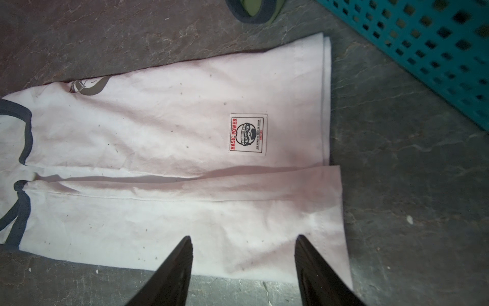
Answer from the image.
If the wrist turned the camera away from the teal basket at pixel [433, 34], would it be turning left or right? Left
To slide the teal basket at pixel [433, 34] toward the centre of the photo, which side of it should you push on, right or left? Right
